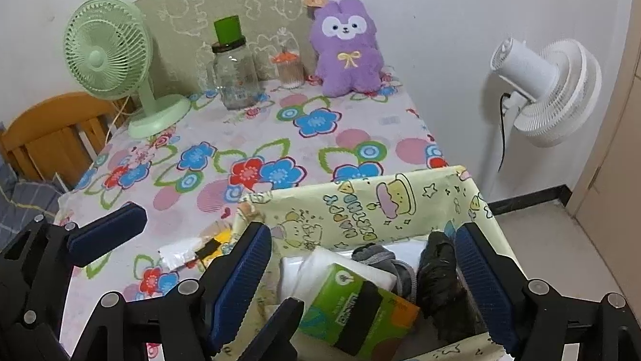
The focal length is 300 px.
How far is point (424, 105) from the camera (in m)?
0.80
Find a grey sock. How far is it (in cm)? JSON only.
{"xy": [379, 260], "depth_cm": 23.5}
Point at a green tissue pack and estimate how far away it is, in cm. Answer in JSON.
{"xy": [351, 305], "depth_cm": 17.3}
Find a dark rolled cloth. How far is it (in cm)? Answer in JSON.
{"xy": [442, 281], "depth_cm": 19.5}
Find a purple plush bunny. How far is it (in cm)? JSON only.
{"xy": [348, 50], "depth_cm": 55.2}
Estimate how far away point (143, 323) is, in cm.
5.5
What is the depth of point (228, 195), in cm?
37.1
